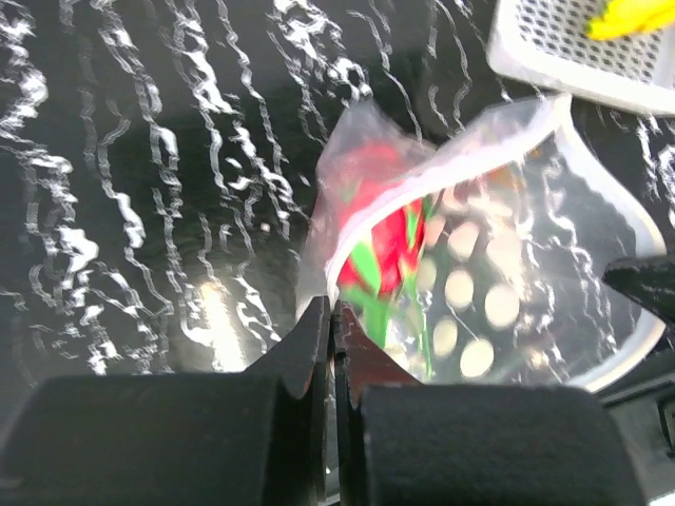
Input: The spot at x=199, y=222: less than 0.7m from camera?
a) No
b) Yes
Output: b
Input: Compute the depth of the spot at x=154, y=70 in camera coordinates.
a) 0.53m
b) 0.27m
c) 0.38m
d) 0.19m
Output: c
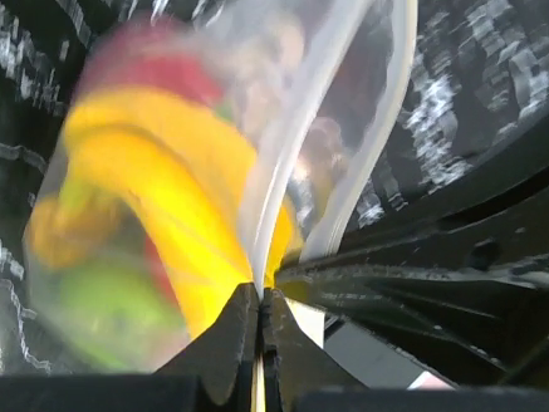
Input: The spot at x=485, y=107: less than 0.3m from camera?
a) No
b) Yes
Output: a
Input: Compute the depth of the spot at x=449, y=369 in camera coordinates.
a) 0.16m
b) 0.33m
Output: a
